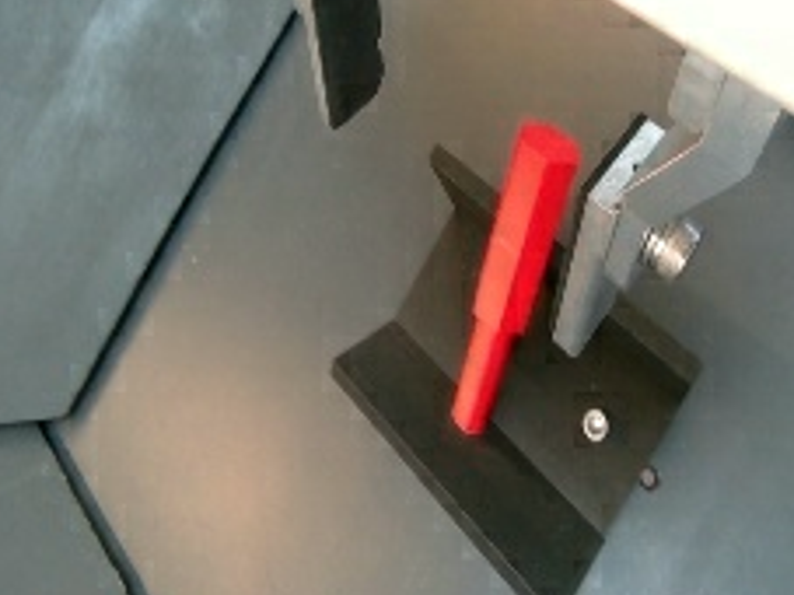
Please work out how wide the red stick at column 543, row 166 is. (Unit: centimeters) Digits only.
1.8

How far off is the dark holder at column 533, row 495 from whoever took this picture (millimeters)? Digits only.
222

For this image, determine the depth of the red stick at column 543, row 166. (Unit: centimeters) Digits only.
17.0

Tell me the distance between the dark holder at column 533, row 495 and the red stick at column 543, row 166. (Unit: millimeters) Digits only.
104

